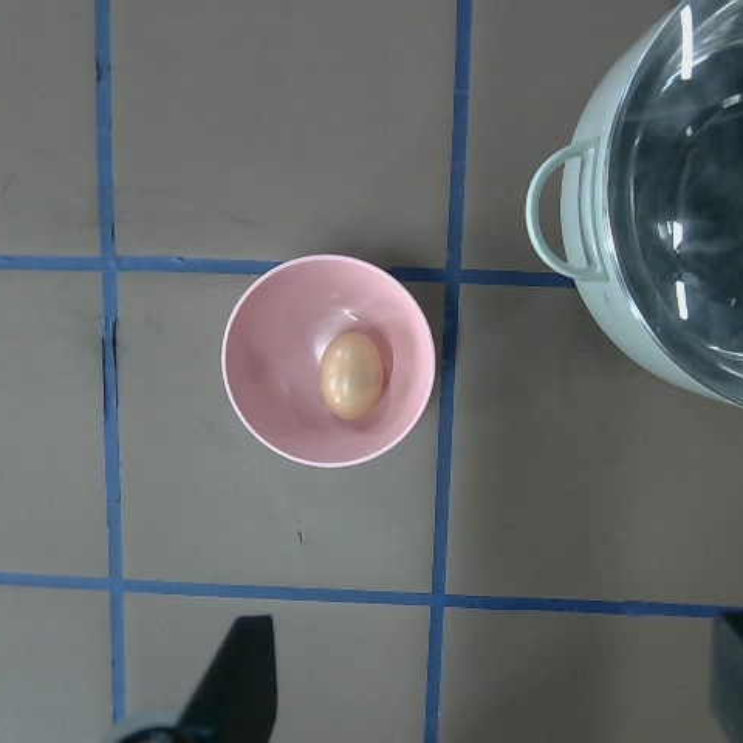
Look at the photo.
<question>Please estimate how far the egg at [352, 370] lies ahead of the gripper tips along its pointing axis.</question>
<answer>31.6 centimetres</answer>
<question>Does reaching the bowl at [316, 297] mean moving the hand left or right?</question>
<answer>left</answer>
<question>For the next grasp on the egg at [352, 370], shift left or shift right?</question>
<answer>left</answer>
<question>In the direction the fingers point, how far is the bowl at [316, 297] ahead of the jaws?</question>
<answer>32.6 centimetres</answer>
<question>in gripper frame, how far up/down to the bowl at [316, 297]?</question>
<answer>up 7.4 centimetres</answer>
